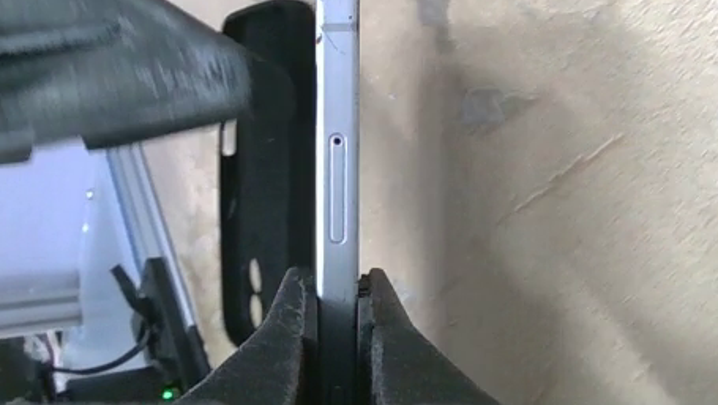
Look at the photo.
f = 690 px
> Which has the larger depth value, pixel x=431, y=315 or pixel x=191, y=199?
Pixel x=191, y=199.
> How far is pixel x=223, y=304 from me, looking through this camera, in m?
Roughly 0.331 m.
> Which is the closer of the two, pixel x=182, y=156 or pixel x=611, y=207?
Pixel x=611, y=207.
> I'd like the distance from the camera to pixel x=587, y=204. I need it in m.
Roughly 0.152 m.
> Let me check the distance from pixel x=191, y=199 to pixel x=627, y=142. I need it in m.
Roughly 0.299 m.
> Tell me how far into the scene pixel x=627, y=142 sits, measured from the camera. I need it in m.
Roughly 0.142 m.
